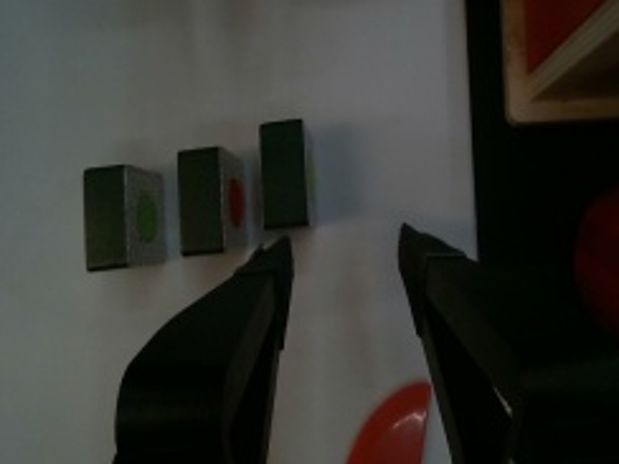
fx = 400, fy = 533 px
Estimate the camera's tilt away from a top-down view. 7 deg
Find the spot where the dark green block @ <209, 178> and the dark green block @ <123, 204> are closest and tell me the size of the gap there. 2.2 cm
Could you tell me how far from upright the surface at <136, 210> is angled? 3 deg
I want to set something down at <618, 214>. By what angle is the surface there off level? 86 deg
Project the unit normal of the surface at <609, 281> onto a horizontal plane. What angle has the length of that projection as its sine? 85 deg
